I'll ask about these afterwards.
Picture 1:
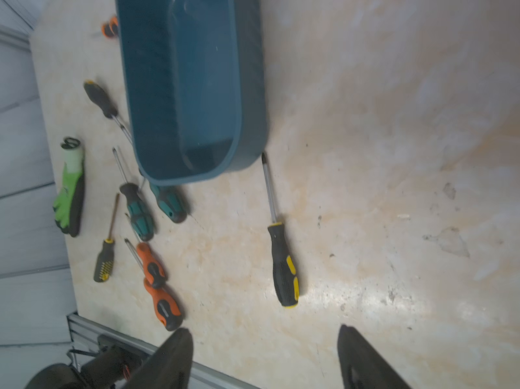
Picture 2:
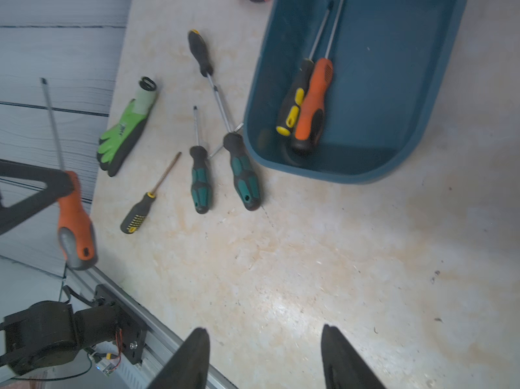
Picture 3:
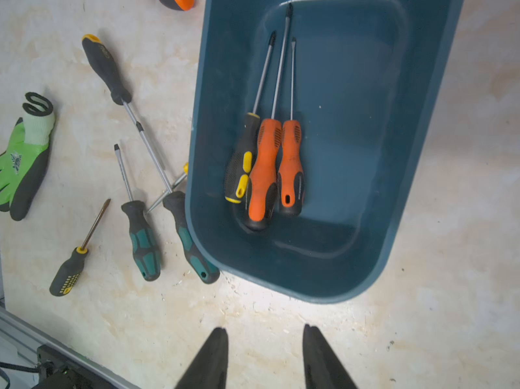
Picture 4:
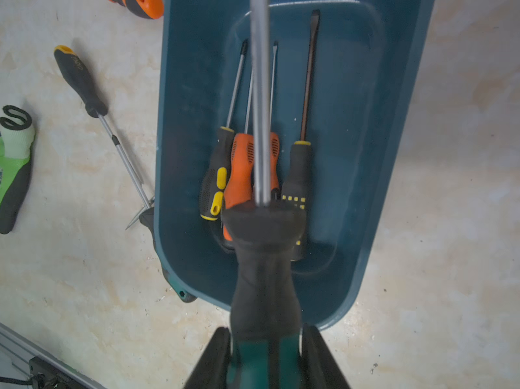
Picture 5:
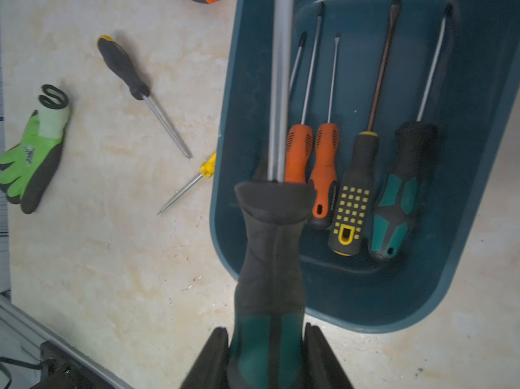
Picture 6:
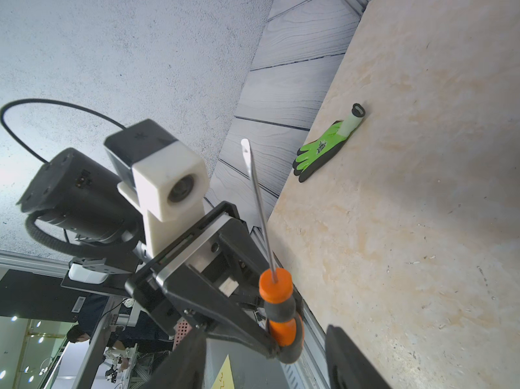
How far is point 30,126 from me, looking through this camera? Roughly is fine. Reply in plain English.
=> 64 cm, roughly.
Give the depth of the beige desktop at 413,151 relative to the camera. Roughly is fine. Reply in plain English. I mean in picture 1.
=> The depth is 17 cm.
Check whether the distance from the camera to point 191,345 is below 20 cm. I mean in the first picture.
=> Yes
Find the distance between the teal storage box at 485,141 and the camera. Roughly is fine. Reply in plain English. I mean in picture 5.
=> The camera is 11 cm from the teal storage box at 485,141.
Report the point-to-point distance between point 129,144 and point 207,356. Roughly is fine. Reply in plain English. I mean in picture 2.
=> That's roughly 49 cm.
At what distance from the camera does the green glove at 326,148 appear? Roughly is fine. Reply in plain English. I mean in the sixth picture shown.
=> Close to 53 cm.
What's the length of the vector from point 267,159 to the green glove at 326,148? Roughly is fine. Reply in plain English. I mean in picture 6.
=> Roughly 23 cm.
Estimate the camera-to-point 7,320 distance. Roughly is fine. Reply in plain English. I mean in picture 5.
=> Roughly 46 cm from the viewpoint.
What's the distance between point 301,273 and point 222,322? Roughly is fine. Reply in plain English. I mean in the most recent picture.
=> Roughly 38 cm.
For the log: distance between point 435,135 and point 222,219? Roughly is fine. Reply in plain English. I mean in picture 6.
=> About 35 cm.
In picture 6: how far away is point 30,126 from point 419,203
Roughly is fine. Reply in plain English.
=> My estimate is 95 cm.
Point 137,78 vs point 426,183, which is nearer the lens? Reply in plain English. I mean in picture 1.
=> Should be point 426,183.
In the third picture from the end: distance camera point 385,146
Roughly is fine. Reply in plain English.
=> 12 cm, roughly.
